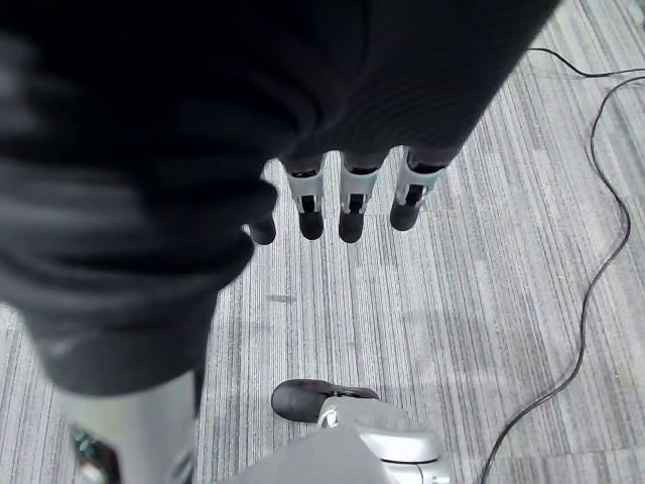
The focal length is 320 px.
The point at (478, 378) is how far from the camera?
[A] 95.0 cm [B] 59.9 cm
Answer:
[B] 59.9 cm
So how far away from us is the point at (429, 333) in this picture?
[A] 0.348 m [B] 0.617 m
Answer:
[B] 0.617 m
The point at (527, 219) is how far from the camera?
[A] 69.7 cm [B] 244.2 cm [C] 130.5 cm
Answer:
[A] 69.7 cm
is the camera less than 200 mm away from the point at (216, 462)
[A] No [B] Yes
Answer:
[A] No
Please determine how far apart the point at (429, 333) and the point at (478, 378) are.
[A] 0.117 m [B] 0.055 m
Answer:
[A] 0.117 m
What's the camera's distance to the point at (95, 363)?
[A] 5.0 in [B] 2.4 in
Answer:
[B] 2.4 in
